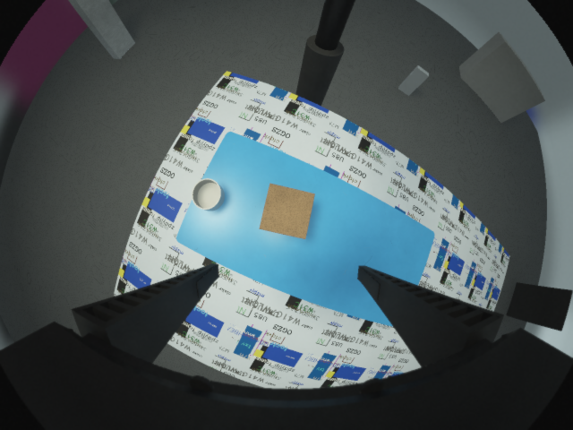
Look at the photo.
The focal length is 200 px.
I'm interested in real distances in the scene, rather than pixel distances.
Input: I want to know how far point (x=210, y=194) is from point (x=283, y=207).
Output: About 126 mm
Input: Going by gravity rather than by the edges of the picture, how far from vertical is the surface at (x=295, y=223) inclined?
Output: About 90°
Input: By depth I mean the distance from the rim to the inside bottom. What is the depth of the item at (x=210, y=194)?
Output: About 20 mm
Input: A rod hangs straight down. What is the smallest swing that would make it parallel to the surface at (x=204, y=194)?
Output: About 90°
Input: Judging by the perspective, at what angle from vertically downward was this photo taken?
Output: About 6°
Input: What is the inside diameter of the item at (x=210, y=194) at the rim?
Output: About 44 mm
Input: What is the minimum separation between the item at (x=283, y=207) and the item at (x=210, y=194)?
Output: About 69 mm
